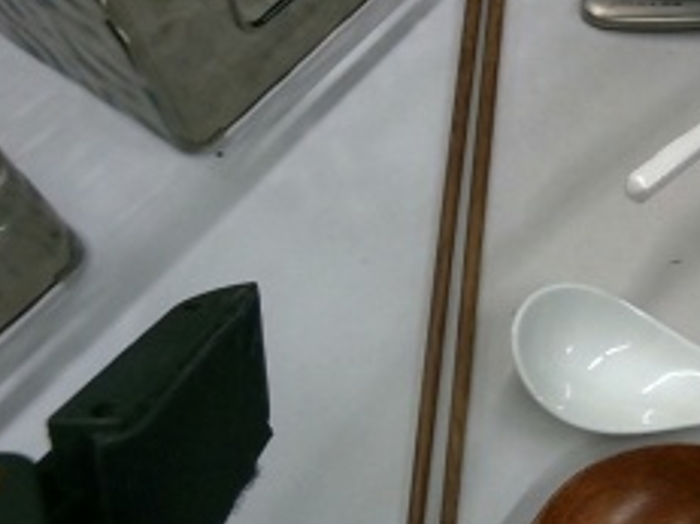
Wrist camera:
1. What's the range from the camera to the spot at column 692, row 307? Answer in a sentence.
Relative to the camera, the spot at column 692, row 307 sits at a depth of 7.8 inches.
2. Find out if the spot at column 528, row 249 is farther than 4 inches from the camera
Yes.
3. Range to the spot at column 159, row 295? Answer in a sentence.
From the lens, the spot at column 159, row 295 is about 8.7 inches away.
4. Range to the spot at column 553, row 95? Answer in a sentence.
In camera coordinates, the spot at column 553, row 95 has a depth of 9.5 inches.
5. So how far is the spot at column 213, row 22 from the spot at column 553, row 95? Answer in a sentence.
As the crow flies, the spot at column 213, row 22 to the spot at column 553, row 95 is 4.8 inches.
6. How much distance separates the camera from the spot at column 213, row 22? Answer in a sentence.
Seen from the camera, the spot at column 213, row 22 lies at a depth of 8.2 inches.
